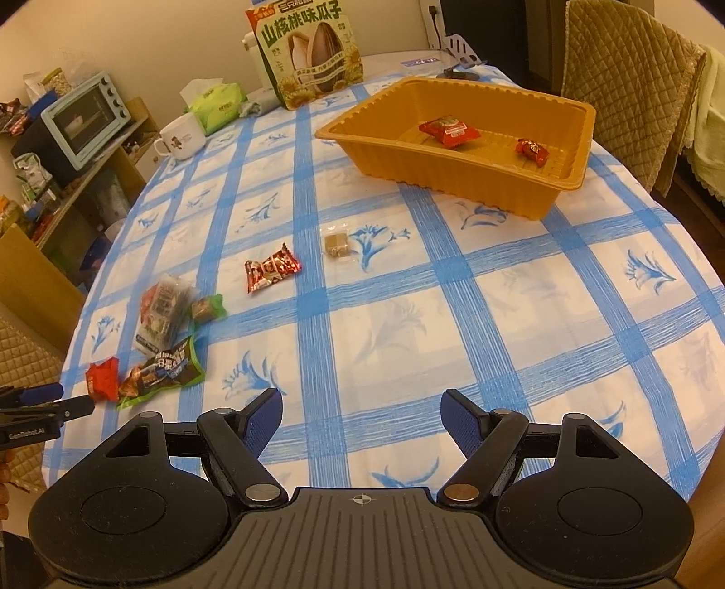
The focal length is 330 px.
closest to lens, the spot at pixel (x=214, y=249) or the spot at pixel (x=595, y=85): spot at pixel (x=214, y=249)
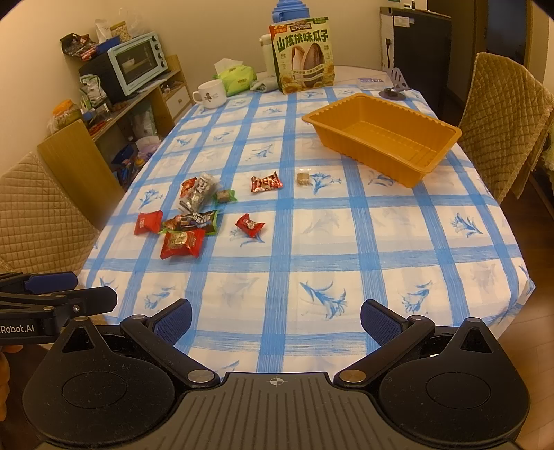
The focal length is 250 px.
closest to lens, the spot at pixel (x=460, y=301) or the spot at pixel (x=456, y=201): spot at pixel (x=460, y=301)
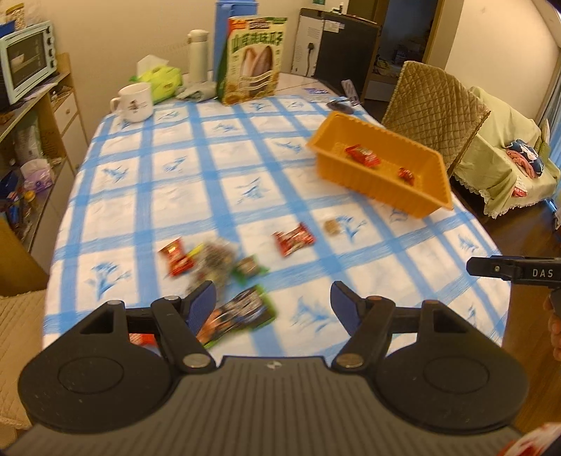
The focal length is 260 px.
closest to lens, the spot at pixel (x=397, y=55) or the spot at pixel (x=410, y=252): spot at pixel (x=410, y=252)
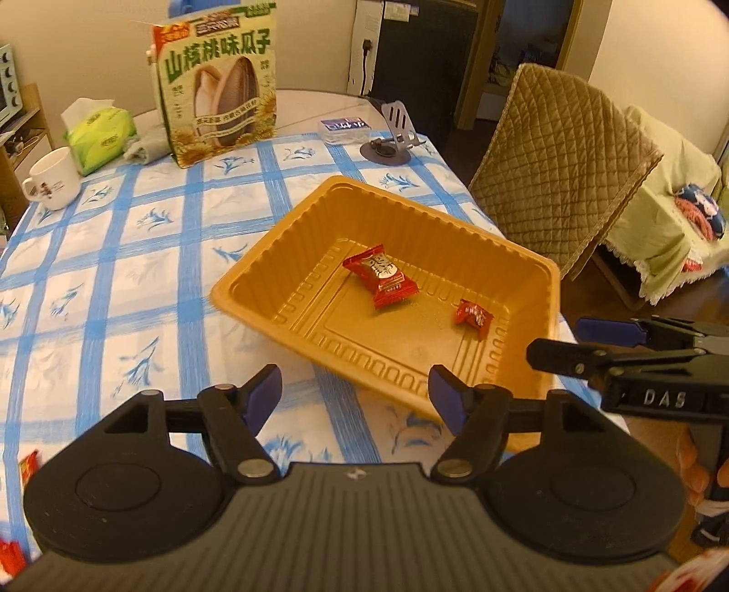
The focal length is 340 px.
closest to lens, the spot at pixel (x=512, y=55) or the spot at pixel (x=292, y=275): spot at pixel (x=292, y=275)
